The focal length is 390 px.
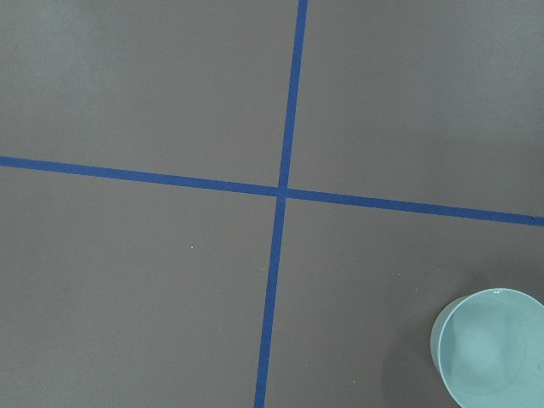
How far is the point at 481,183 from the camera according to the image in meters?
0.422

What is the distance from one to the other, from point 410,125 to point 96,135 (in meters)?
0.336

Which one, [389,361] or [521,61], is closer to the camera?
[389,361]

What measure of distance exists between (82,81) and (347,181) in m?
0.304

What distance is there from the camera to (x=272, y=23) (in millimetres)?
434

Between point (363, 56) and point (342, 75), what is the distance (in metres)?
0.032

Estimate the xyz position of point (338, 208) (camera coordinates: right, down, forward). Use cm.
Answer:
(7.0, 0.3, 41.6)

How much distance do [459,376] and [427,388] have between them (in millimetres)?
34

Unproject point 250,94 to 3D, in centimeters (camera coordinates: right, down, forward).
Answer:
(-2.3, -12.0, 42.6)

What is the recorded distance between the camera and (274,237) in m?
0.412

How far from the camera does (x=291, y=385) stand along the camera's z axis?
398 mm

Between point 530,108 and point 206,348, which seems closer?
point 206,348

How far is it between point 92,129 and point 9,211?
0.391 feet

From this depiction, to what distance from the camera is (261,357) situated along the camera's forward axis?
0.400m

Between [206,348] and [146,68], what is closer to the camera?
[206,348]

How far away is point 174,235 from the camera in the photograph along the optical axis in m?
0.409

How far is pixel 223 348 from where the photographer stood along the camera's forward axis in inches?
15.73

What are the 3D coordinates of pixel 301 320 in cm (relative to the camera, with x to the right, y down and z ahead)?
(3.0, 11.8, 40.4)

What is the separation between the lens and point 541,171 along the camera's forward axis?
425 millimetres

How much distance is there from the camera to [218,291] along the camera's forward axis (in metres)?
0.405

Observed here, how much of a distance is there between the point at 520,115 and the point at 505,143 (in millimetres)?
37
